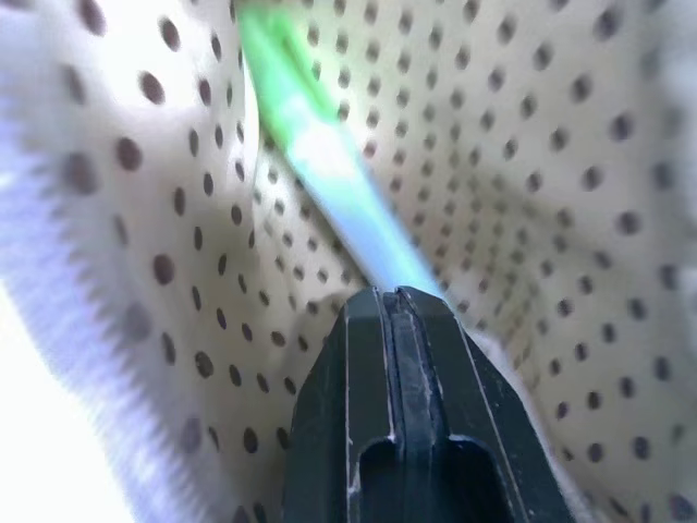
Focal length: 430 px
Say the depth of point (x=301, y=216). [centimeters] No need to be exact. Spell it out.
Thirteen centimetres.
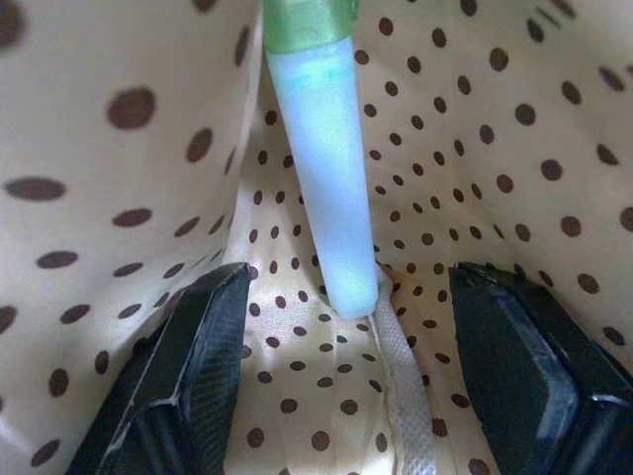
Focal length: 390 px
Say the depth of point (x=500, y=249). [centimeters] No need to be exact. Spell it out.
Nine centimetres.
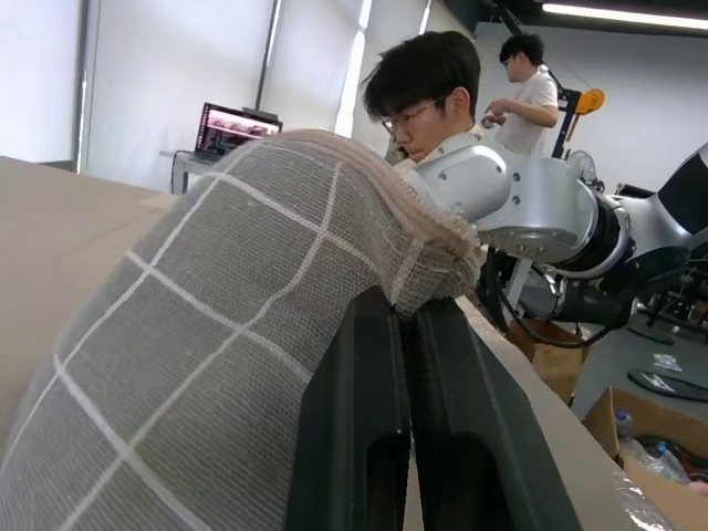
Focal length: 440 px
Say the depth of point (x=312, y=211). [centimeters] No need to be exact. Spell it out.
Eleven centimetres.
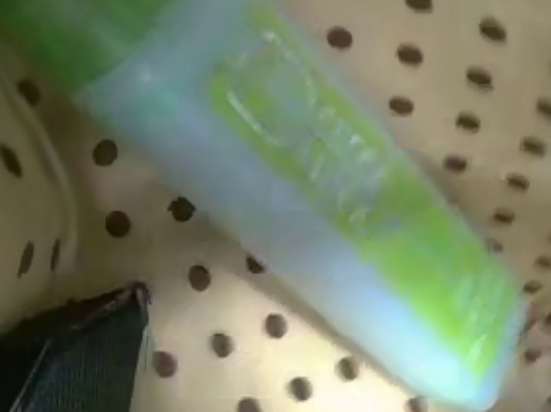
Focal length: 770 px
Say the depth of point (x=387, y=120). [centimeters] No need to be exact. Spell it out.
Ten centimetres.
